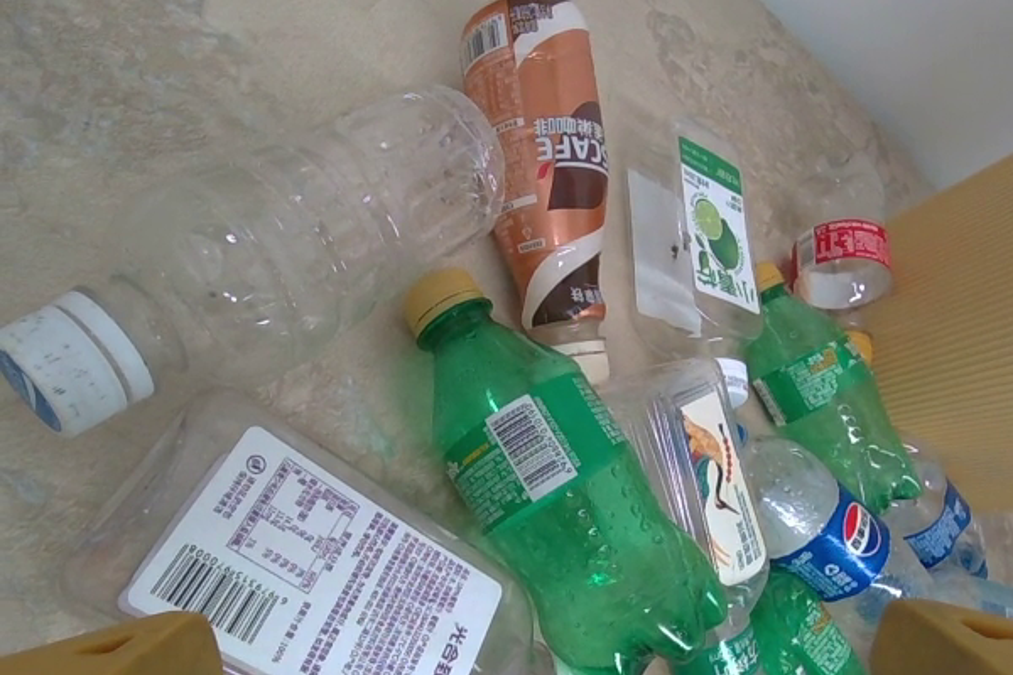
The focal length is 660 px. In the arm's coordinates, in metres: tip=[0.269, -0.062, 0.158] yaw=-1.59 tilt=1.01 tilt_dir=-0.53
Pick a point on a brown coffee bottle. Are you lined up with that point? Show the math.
Brown coffee bottle: at (541, 145)
Where the gripper would land if lowered straight down: (290, 640)
Error right in the picture ≈ 0.067 m
Error up in the picture ≈ 0.186 m
Picture right, in the arm's axes = (cos(yaw), sin(yaw)) = (cos(-1.59), sin(-1.59)) = (-0.019, -1.000)
Picture up, in the arm's axes = (-sin(yaw), cos(yaw)) = (1.000, -0.019)
Move = error right · picture right + error up · picture up = 0.067 · (-0.019, -1.000) + 0.186 · (1.000, -0.019) = (0.185, -0.071) m
New position = tip + move = (0.269, -0.062) + (0.185, -0.071) = (0.454, -0.133) m
Length of the move = √(0.185² + (-0.071)²) = 0.198 m
Lined up (within 0.02 m)? 0.198 ≥ 0.02, so no
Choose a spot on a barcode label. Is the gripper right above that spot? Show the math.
Barcode label: at (321, 593)
Where the gripper would land if lowered straight down: (290, 640)
Error right in the picture ≈ 0.006 m
Error up in the picture ≈ 0.012 m
Picture right, in the arm's axes = (cos(yaw), sin(yaw)) = (cos(-1.59), sin(-1.59)) = (-0.019, -1.000)
Picture up, in the arm's axes = (-sin(yaw), cos(yaw)) = (1.000, -0.019)
Move = error right · picture right + error up · picture up = 0.006 · (-0.019, -1.000) + 0.012 · (1.000, -0.019) = (0.012, -0.006) m
New position = tip + move = (0.269, -0.062) + (0.012, -0.006) = (0.281, -0.068) m
Length of the move = √(0.012² + (-0.006)²) = 0.013 m
Lined up (within 0.02 m)? 0.013 < 0.02, so yes
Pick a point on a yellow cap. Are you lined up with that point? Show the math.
Yellow cap: at (444, 297)
Where the gripper would land if lowered straight down: (290, 640)
Error right in the picture ≈ 0.043 m
Error up in the picture ≈ 0.119 m
Picture right, in the arm's axes = (cos(yaw), sin(yaw)) = (cos(-1.59), sin(-1.59)) = (-0.019, -1.000)
Picture up, in the arm's axes = (-sin(yaw), cos(yaw)) = (1.000, -0.019)
Move = error right · picture right + error up · picture up = 0.043 · (-0.019, -1.000) + 0.119 · (1.000, -0.019) = (0.118, -0.045) m
New position = tip + move = (0.269, -0.062) + (0.118, -0.045) = (0.387, -0.107) m
Length of the move = √(0.118² + (-0.045)²) = 0.126 m
Lined up (within 0.02 m)? 0.126 ≥ 0.02, so no
